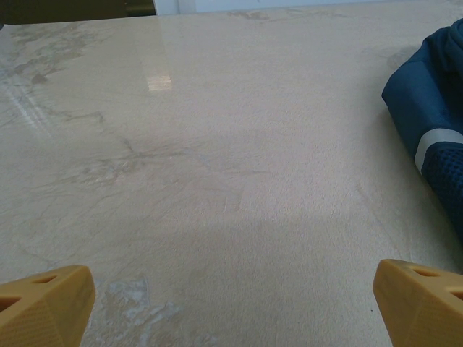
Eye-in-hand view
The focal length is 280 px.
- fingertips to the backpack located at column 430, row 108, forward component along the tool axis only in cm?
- roughly 12.1 cm
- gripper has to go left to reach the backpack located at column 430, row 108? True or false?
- false
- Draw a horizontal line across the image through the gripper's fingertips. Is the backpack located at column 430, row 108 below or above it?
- above
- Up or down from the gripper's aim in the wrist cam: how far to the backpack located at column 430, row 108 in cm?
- up: 2.8 cm
